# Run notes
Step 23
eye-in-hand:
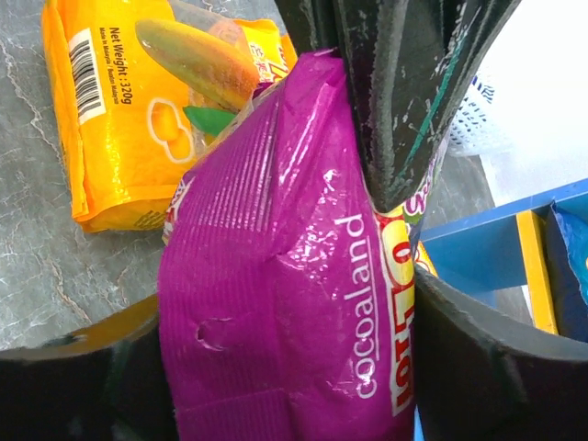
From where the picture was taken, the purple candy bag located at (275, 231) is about 7.6 cm away.
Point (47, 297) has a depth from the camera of 21.2 cm.
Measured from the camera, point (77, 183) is 19.7 cm away.
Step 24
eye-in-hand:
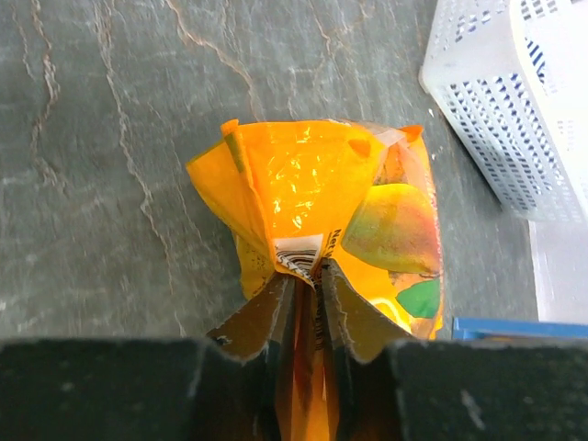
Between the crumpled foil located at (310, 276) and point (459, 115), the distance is 34.0 cm.
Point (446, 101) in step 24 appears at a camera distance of 38.7 cm.
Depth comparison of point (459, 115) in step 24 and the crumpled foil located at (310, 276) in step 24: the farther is point (459, 115) in step 24.
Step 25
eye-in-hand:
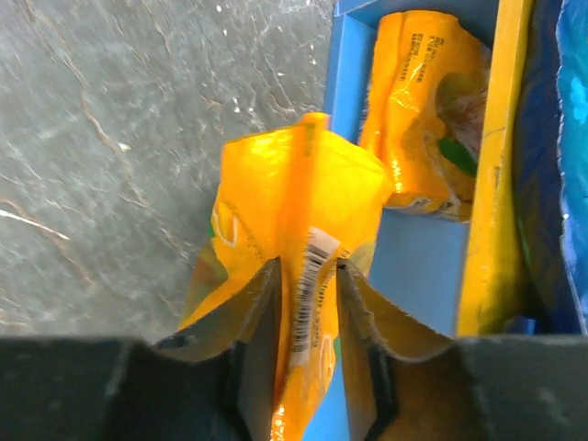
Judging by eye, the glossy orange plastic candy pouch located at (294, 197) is 14.9 cm from the camera.
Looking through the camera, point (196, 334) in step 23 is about 8.3 cm away.
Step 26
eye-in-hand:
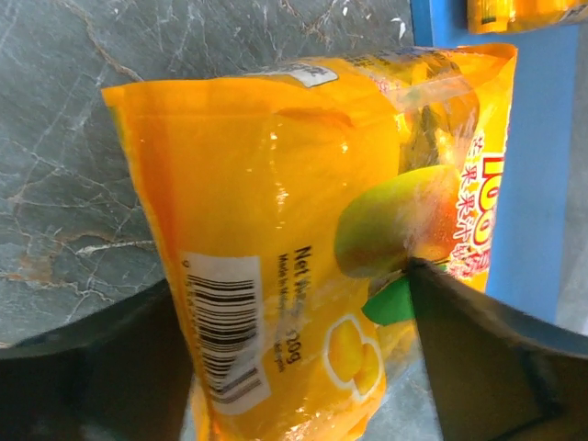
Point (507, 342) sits 7.2 cm from the camera.
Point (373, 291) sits 11.9 cm from the camera.
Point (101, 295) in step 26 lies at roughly 14.5 cm from the camera.
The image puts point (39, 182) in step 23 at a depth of 22.7 cm.
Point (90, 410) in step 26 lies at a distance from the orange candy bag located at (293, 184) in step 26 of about 5.5 cm.
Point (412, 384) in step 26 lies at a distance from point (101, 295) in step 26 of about 24.2 cm.
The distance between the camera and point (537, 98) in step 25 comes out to 17.6 cm.
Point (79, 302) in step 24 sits 15.9 cm from the camera.
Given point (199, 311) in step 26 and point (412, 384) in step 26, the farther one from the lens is point (412, 384) in step 26.
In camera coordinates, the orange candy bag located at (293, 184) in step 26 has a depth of 8.2 cm.
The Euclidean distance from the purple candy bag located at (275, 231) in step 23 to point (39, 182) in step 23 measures 20.5 cm.
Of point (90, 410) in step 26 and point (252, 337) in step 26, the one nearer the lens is point (90, 410) in step 26.
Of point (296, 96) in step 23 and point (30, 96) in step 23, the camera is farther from point (30, 96) in step 23.
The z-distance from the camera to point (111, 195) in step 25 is 22.1 cm.
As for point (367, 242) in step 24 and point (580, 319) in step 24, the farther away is point (580, 319) in step 24.
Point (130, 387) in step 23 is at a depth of 7.2 cm.
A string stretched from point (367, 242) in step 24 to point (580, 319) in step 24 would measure 60.7 cm.
